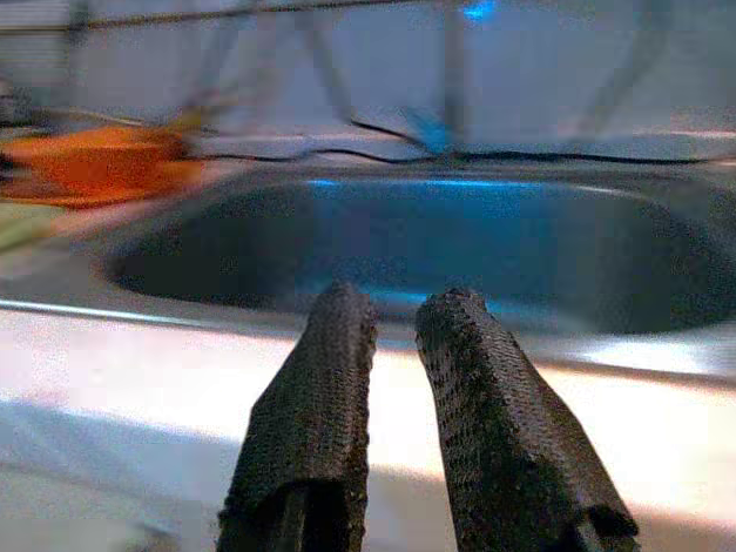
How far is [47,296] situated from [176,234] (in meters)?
0.179

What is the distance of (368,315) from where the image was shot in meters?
0.089

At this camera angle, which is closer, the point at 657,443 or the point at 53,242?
the point at 657,443

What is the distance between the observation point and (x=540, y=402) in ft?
0.217

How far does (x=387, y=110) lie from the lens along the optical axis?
62.3 centimetres

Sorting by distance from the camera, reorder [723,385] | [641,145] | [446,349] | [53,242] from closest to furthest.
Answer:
[446,349] < [723,385] < [53,242] < [641,145]

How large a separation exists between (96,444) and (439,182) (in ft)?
1.472

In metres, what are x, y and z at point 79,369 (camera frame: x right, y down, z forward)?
(-0.128, 0.041, 0.208)

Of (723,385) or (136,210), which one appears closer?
(723,385)

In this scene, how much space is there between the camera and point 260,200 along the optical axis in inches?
22.27

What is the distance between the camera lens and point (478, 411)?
0.233 feet

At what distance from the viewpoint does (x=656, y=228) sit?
0.420m

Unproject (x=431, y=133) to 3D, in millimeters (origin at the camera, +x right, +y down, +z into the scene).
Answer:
(81, -184, 606)

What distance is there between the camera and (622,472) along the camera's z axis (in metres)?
0.137

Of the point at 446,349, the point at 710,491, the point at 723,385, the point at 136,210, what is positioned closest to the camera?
the point at 446,349

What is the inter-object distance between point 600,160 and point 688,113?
104 millimetres

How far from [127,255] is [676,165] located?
23.08 inches

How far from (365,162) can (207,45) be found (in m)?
0.269

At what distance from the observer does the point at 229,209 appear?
53.1cm

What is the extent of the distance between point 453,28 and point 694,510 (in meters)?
0.524

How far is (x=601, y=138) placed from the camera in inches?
22.34

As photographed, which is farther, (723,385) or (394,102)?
(394,102)

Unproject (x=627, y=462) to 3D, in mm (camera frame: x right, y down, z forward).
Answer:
(77, 56, 141)
